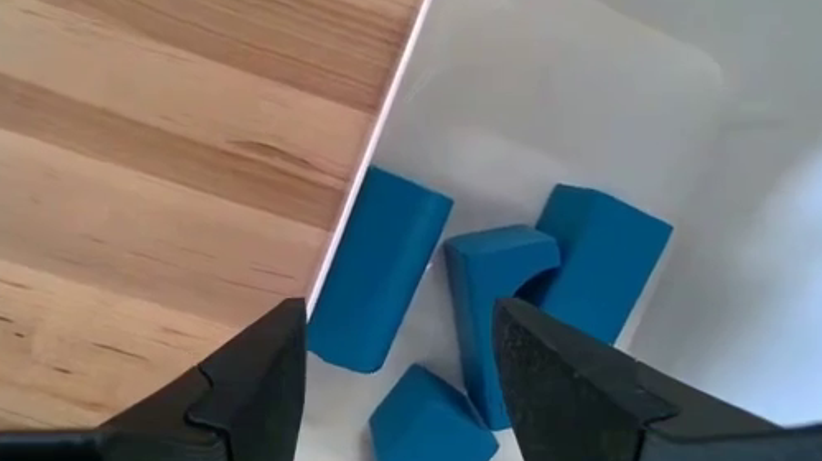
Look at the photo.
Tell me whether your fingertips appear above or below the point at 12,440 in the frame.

above

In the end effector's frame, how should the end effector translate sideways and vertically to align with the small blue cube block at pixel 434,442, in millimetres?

15 millimetres to the right, then 72 millimetres down

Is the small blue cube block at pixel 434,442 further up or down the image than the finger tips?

down

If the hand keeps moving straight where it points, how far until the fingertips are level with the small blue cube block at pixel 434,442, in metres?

0.043 metres

